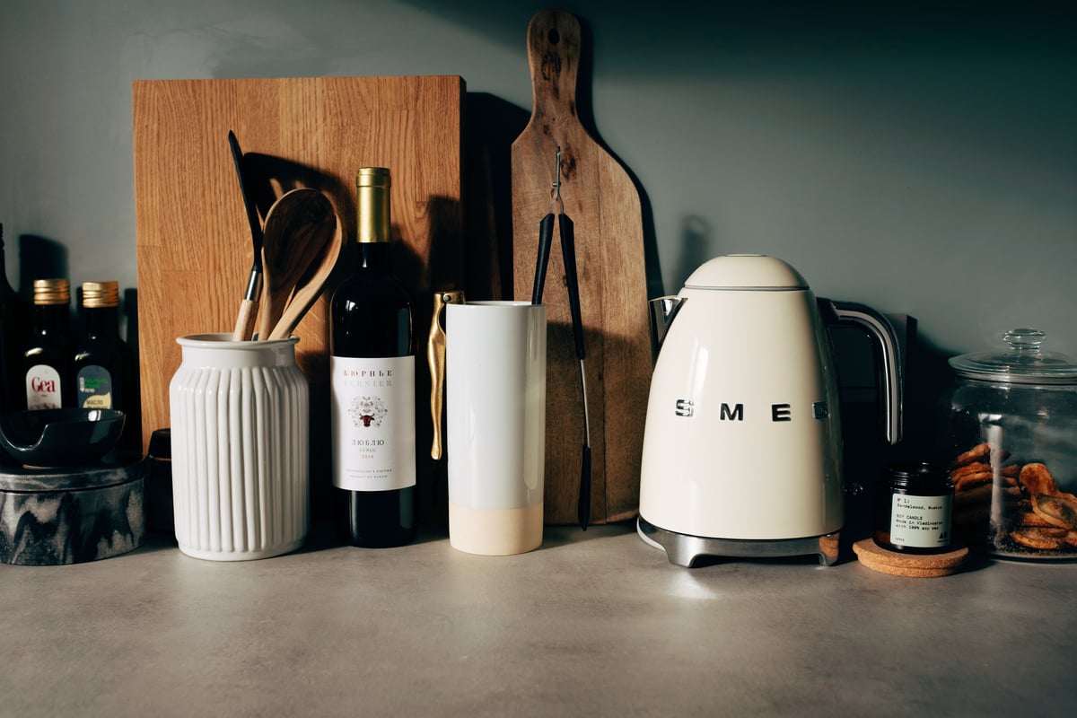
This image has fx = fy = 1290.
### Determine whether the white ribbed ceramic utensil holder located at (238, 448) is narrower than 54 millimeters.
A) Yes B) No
B)

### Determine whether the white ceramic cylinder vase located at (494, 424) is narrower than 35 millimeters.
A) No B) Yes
A)

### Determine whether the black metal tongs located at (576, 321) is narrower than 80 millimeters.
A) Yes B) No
A)

